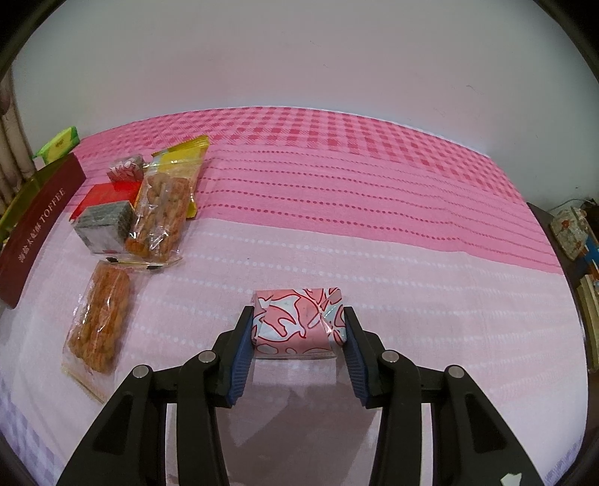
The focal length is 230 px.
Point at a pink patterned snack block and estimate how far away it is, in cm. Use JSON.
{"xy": [297, 321], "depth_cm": 10.2}
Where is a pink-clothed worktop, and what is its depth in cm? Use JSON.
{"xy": [411, 261], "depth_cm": 15.5}
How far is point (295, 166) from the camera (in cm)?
22.1
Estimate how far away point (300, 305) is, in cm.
10.6
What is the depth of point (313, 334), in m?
0.10
